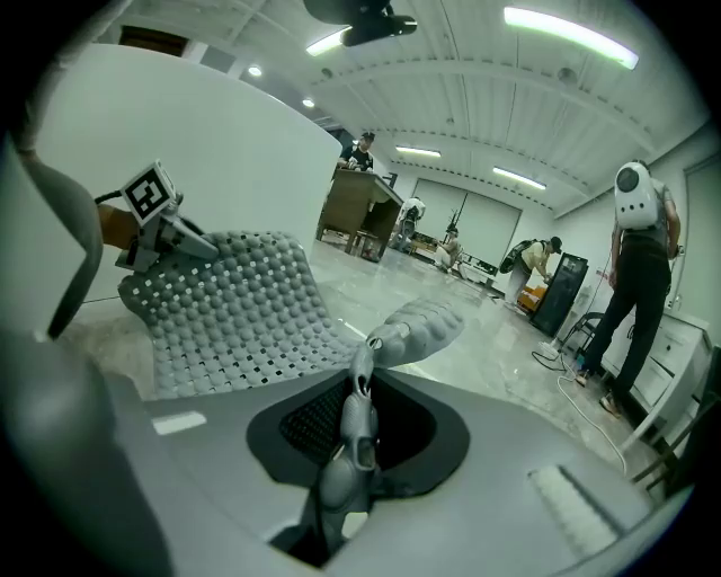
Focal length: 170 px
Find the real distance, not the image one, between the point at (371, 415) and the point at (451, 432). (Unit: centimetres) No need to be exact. Around 5 cm
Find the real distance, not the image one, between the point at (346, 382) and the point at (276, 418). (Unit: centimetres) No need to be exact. Around 5 cm
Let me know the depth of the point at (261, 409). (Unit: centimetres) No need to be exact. Around 5 cm
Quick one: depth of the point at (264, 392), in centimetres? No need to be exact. Around 7 cm
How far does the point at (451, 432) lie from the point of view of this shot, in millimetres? Around 44 mm
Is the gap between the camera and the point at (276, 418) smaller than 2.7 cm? No
